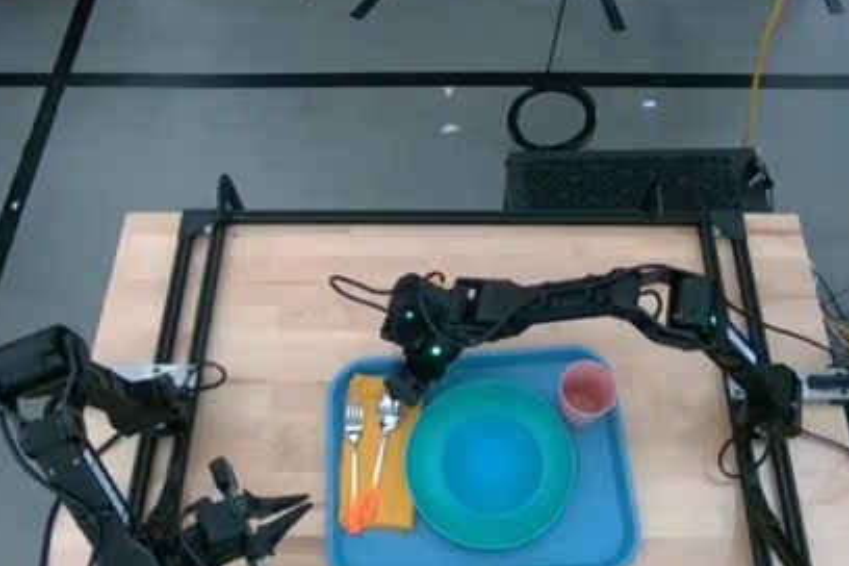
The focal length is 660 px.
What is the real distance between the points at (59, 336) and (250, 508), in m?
0.29
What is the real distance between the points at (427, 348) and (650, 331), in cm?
31.8
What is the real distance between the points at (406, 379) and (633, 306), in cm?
32.7
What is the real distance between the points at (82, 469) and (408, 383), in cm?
40.4
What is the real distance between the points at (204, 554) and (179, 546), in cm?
3.2
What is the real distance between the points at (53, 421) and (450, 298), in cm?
47.3
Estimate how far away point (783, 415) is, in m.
0.90
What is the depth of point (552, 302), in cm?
80.7
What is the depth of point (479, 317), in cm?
85.4
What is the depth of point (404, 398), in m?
0.90
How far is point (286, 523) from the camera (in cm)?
80.0
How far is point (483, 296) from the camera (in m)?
0.87
